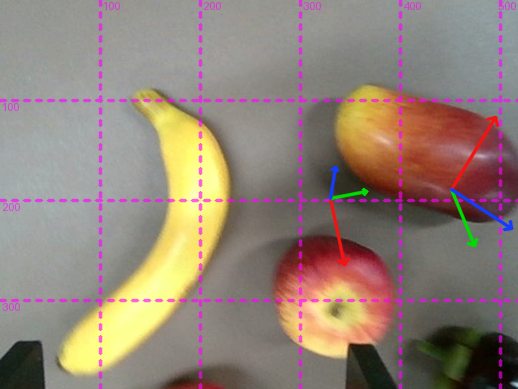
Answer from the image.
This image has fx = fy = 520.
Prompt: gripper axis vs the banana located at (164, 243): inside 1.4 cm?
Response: Nope

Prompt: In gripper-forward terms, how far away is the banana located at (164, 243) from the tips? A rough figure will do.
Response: Approx. 16 cm

